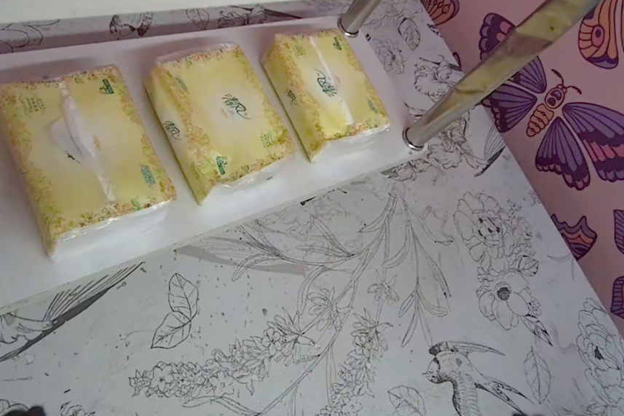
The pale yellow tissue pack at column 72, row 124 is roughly 0.092 m across.
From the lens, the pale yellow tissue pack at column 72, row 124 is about 0.361 m away.
